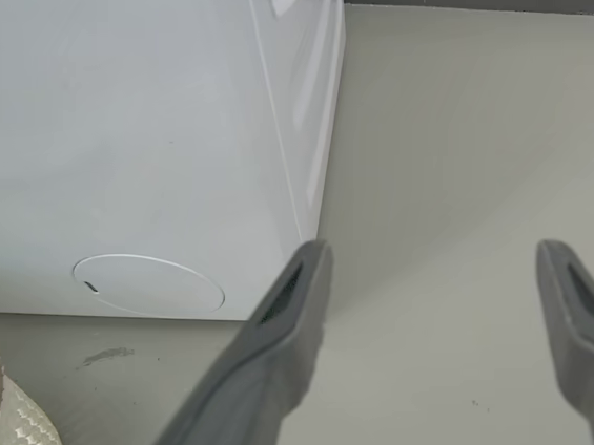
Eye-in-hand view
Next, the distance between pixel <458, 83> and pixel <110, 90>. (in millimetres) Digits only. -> 550
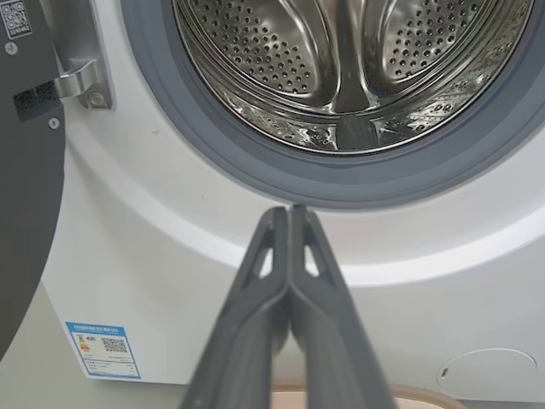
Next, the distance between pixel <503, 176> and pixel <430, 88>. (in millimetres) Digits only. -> 376
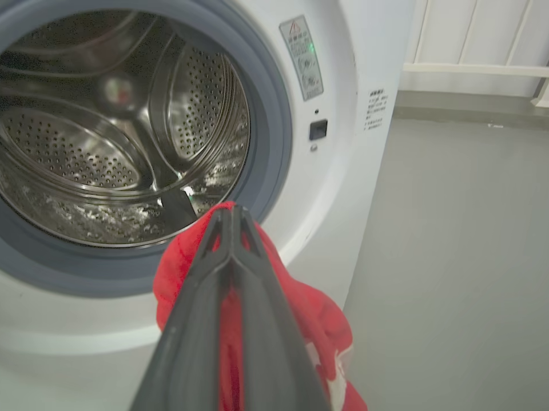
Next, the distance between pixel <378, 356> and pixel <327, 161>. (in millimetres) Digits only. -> 457
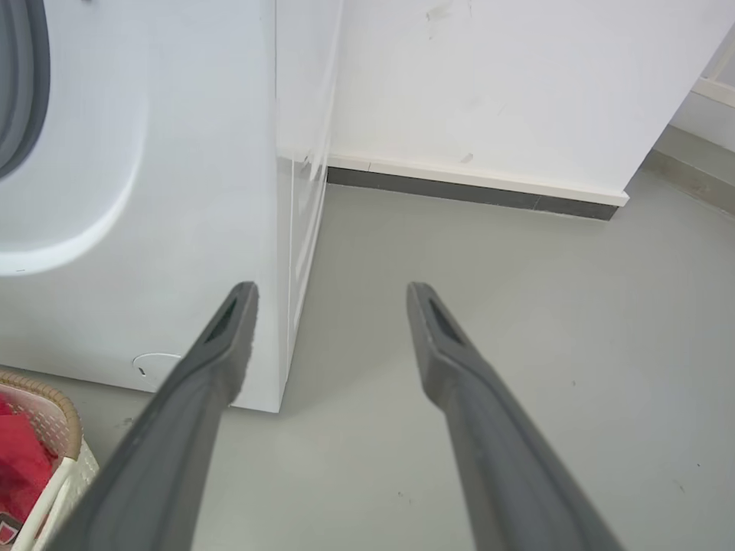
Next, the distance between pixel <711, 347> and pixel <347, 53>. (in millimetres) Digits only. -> 854
